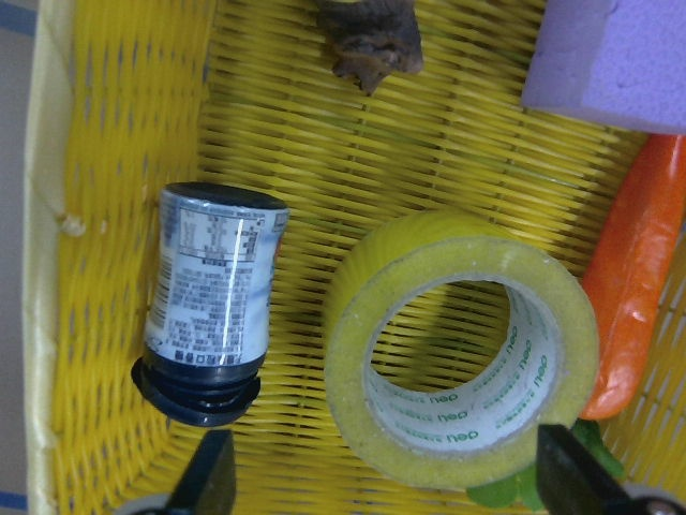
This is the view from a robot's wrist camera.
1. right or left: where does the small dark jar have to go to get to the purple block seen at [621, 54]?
right
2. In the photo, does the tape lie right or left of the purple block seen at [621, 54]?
left
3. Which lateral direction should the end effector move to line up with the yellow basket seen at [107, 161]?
left
